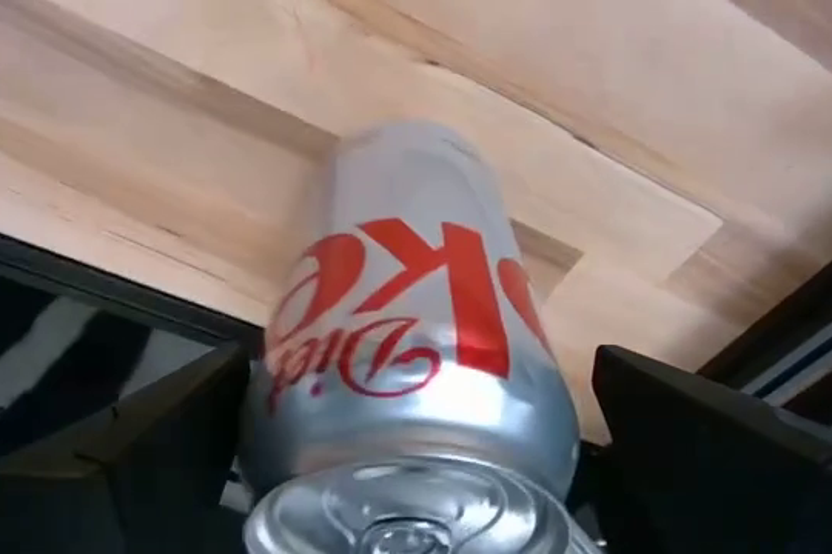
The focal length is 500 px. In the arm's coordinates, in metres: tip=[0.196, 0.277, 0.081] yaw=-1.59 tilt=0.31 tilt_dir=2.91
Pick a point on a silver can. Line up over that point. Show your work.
Silver can: at (409, 383)
Going straight down, the gripper lands at: (436, 362)
Gap right in the picture ≈ -0.006 m
Gap up in the picture ≈ 0.021 m (measured parallel to the ground, though from here the point appears below the landing spot)
Picture right, in the arm's axes = (cos(yaw), sin(yaw)) = (cos(-1.59), sin(-1.59)) = (-0.019, -1.000)
Picture up, in the arm's axes = (-sin(yaw), cos(yaw)) = (1.000, -0.019)
Move = gap right · picture right + gap up · picture up = -0.006 · (-0.019, -1.000) + 0.021 · (1.000, -0.019) = (0.021, 0.006) m
Target = tip + move = (0.196, 0.277) + (0.021, 0.006) = (0.217, 0.283) m
Length of the move = √(0.021² + 0.006²) = 0.022 m
Lined up to begin with (within 0.02 m)? 0.022 ≥ 0.02, so no
